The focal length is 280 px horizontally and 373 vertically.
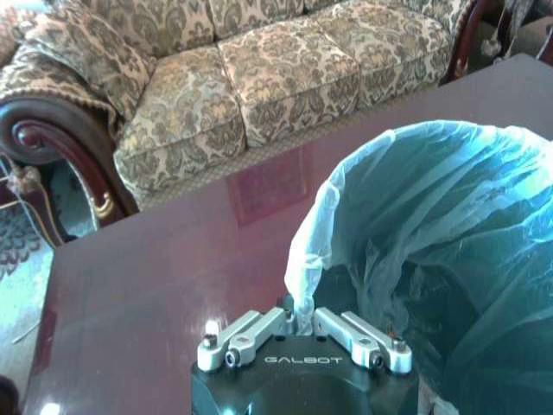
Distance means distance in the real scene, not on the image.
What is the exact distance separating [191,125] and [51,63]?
0.523m

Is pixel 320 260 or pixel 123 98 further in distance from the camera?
pixel 123 98

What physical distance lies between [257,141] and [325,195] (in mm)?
1100

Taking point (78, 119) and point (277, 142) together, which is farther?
point (277, 142)

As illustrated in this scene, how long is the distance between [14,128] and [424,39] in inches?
66.81

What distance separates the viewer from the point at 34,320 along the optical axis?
123.6 centimetres

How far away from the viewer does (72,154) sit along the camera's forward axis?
1063 millimetres

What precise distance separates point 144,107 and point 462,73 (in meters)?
1.622

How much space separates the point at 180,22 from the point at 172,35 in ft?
0.210

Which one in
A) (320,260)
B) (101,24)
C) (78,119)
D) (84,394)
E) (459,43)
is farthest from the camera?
(459,43)

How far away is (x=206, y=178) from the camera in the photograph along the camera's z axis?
123.9cm

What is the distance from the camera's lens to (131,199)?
4.062 feet

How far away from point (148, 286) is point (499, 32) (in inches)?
73.79

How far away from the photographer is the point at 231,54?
143.1 cm

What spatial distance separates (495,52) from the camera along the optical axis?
59.24 inches

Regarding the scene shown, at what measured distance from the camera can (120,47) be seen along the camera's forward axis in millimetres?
1223

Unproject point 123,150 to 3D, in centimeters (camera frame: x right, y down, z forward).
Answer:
(-62.3, -17.9, 111.6)

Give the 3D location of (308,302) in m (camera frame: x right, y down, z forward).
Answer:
(0.018, 0.045, 0.184)

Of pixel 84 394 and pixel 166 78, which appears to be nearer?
pixel 84 394

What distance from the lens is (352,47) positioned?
135.4cm

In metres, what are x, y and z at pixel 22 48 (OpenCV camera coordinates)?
(-0.981, -0.464, 1.074)

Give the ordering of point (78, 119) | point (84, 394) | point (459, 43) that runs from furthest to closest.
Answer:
point (459, 43), point (78, 119), point (84, 394)

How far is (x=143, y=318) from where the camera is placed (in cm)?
62.5
